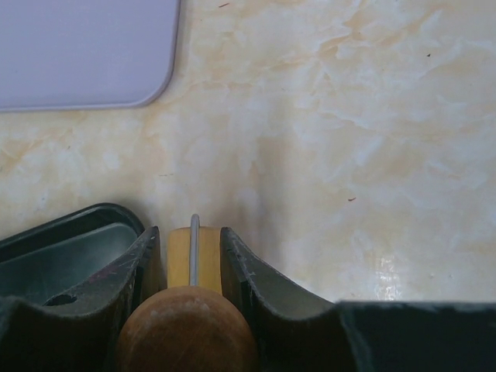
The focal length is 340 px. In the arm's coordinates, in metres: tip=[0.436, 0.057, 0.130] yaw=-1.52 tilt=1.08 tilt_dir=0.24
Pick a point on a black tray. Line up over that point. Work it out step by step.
Black tray: pixel (37, 263)
Where the gripper would land: (242, 240)
Offset right in the image ≈ -0.192 m
Offset up in the image ≈ -0.020 m
Image right, in the arm's axes = (cos(yaw), sin(yaw)) = (cos(-1.52), sin(-1.52)) = (0.051, -0.999)
Image up, in the arm's axes = (-sin(yaw), cos(yaw)) = (0.999, 0.051)
Move = offset right × image right + offset up × image up = -0.192 × (0.051, -0.999) + (-0.020) × (0.999, 0.051) = (-0.030, 0.191) m
Target = tip + move = (0.436, 0.057) + (-0.030, 0.191) = (0.406, 0.248) m
Length of the move = √((-0.030)² + 0.191²) = 0.193 m
Already lined up (within 0.02 m)? 0.193 ≥ 0.02, so no
